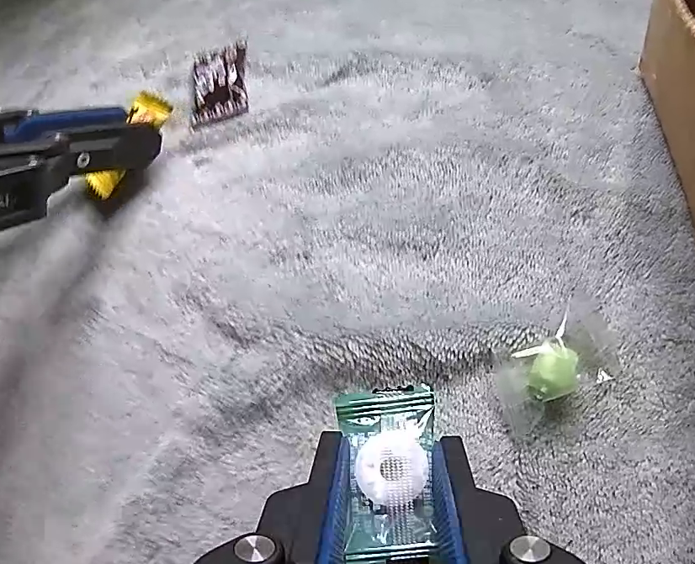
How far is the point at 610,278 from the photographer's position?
5.67 inches

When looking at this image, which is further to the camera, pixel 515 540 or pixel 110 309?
pixel 110 309

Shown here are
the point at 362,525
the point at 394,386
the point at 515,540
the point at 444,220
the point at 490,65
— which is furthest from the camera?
the point at 490,65

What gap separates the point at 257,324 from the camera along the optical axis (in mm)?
164

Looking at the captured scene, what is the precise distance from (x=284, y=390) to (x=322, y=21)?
17.9 centimetres

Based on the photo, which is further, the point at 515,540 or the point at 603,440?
the point at 603,440

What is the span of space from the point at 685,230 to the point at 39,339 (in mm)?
244

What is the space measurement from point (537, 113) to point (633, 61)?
5.9 centimetres

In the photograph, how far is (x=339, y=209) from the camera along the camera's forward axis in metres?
0.177

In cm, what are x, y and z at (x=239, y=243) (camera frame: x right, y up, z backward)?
(-3.8, 1.4, -18.0)

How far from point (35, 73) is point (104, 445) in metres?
0.280

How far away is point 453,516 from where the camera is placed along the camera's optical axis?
0.084 metres

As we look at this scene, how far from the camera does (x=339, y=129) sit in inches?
7.65

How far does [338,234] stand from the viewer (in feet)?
0.566

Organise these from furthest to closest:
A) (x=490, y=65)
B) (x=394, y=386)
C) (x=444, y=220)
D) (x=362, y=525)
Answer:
1. (x=490, y=65)
2. (x=444, y=220)
3. (x=394, y=386)
4. (x=362, y=525)

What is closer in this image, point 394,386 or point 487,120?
point 394,386

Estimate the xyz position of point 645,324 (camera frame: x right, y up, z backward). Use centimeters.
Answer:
(8.8, -1.2, -13.5)

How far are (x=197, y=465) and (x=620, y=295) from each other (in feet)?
0.455

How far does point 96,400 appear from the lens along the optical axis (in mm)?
166

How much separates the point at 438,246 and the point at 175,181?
0.366ft

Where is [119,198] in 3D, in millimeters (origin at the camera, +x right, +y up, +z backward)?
(-98, 37, -208)

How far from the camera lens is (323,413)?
146 millimetres

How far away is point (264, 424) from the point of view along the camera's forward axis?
149 millimetres
